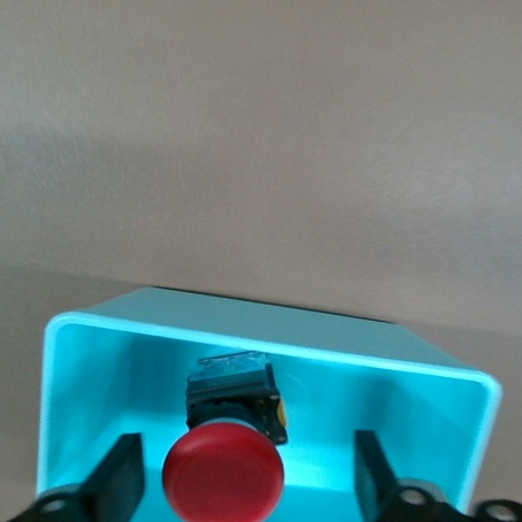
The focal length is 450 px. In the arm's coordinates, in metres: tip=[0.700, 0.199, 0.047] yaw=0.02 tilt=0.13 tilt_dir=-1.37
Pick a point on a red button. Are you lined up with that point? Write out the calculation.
Red button: at (222, 476)
Spot straight below the gripper: (250, 449)
Gap right in the image ≈ -0.009 m
Gap up in the image ≈ 0.002 m
Image right, in the arm's axes = (cos(yaw), sin(yaw)) = (cos(0.02), sin(0.02)) = (1.000, 0.020)
Image up, in the arm's axes = (-sin(yaw), cos(yaw)) = (-0.020, 1.000)
Move = gap right * image right + gap up * image up = -0.009 * (1.000, 0.020) + 0.002 * (-0.020, 1.000) = (-0.009, 0.002) m
Target = tip + move = (0.700, 0.199) + (-0.009, 0.002) = (0.691, 0.201) m
Distance to move = sqrt((-0.009)^2 + 0.002^2) = 0.009 m
Lined up (within 0.02 m)? 0.009 < 0.02, so yes
